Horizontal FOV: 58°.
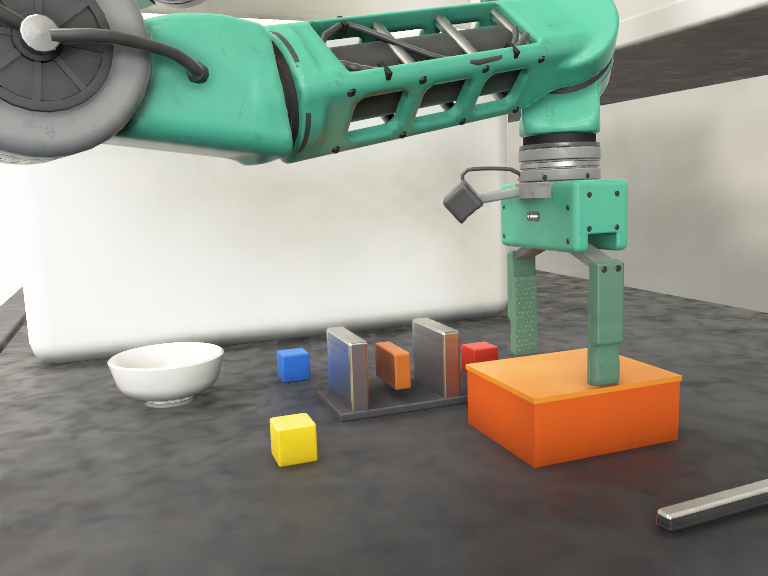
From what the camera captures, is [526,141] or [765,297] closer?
[526,141]

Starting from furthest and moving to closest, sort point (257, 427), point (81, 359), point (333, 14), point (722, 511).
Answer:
1. point (333, 14)
2. point (81, 359)
3. point (257, 427)
4. point (722, 511)

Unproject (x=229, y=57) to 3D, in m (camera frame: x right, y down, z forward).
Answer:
(-0.080, -0.119, 0.356)

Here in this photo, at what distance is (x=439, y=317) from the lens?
1.001m

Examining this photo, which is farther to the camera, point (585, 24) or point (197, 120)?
point (585, 24)

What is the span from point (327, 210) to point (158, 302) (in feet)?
0.804

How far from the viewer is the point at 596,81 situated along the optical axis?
52.6 centimetres

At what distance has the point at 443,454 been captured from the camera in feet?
1.731

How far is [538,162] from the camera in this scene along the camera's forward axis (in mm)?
528

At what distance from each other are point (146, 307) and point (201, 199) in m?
0.150

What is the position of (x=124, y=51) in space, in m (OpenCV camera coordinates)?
(-0.119, -0.108, 0.317)

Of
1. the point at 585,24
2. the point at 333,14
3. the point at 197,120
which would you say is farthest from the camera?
the point at 333,14

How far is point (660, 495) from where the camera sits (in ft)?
1.470

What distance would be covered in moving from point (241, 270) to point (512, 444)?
18.87 inches

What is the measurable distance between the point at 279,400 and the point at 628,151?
137.8 cm

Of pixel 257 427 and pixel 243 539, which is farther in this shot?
pixel 257 427

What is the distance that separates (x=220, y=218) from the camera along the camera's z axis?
869 mm

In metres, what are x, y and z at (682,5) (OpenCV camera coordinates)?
(0.281, -0.265, 0.649)

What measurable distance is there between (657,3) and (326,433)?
1477mm

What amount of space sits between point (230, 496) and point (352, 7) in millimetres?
710

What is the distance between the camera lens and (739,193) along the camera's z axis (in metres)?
1.448

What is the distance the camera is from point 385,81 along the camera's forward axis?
0.406m

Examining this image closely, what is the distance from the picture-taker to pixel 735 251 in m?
1.470
